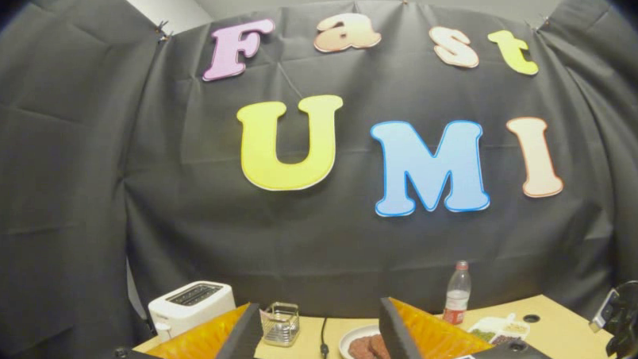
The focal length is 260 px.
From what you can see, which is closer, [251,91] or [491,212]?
[491,212]

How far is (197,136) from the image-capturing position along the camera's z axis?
82.5 centimetres

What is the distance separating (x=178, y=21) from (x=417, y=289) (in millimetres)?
2379

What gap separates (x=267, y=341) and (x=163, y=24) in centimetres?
186.6

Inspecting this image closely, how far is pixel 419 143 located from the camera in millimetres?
718

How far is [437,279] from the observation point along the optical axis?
0.656 metres

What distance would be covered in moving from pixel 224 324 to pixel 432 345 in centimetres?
10.5

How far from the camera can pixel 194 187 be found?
0.786 metres

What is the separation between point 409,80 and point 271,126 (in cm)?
49.9

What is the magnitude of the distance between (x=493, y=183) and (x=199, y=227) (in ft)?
3.181

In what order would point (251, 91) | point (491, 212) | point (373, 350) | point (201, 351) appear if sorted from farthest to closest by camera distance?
1. point (251, 91)
2. point (491, 212)
3. point (373, 350)
4. point (201, 351)

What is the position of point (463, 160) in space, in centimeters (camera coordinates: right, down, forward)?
(44.4, -7.4, 68.8)

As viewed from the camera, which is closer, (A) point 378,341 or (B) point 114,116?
(A) point 378,341

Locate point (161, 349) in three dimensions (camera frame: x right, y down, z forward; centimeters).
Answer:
(-7.0, 8.4, 7.1)

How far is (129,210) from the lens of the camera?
0.790 m

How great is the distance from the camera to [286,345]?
50.6 cm

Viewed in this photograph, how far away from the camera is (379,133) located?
2.421 feet

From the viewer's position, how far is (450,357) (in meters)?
0.066

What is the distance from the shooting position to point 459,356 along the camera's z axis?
0.065 metres

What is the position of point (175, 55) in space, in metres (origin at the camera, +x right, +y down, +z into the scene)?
(-0.697, -0.707, 0.968)

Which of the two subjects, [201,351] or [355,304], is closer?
[201,351]

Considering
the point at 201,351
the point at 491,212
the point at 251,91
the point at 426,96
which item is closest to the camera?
the point at 201,351

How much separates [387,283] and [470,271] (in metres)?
0.267
